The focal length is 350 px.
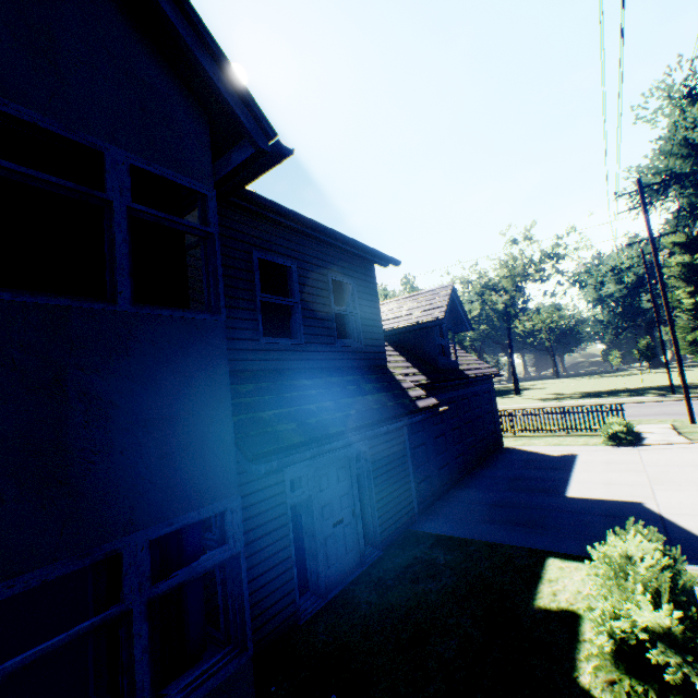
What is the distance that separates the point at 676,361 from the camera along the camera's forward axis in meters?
16.2

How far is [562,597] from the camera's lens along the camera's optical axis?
538cm

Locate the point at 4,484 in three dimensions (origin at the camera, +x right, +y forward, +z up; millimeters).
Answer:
(-2332, 2365, -920)

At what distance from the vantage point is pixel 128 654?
2793 mm

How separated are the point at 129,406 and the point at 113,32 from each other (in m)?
3.71

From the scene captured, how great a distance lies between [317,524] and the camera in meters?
6.14

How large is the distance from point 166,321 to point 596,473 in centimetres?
1282

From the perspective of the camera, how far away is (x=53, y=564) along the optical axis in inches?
98.0

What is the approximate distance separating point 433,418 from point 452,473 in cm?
207

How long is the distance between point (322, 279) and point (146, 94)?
167 inches

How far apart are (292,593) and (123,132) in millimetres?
6463

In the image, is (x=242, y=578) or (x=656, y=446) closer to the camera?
(x=242, y=578)

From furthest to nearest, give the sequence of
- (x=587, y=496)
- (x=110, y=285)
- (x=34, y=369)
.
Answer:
(x=587, y=496) → (x=110, y=285) → (x=34, y=369)

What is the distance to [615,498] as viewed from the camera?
28.9ft

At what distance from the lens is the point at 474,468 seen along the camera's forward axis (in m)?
13.1

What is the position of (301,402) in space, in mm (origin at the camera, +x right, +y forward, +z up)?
(-727, 5352, -828)

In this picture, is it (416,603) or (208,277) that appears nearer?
(208,277)

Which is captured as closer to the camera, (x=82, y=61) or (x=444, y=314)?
(x=82, y=61)

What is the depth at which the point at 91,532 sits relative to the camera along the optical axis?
8.84 ft

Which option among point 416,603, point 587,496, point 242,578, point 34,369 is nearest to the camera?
point 34,369

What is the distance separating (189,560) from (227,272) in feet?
12.8

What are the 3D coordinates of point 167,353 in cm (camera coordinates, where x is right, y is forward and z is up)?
(-176, 339, -5)

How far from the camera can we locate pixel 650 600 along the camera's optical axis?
4.25 m
